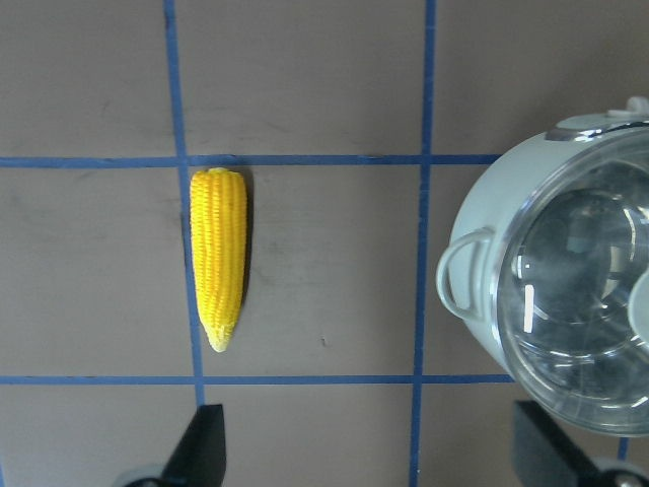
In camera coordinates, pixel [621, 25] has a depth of 43.9 centimeters.
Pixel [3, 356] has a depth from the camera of 50.8 centimeters.
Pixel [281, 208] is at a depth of 47.6 centimeters.
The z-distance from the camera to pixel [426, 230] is 48.1 centimeters.
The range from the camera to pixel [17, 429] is 52.8 centimeters.
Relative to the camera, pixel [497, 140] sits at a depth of 46.2 centimeters.
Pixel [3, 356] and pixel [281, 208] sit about 34.6 centimeters from each other.
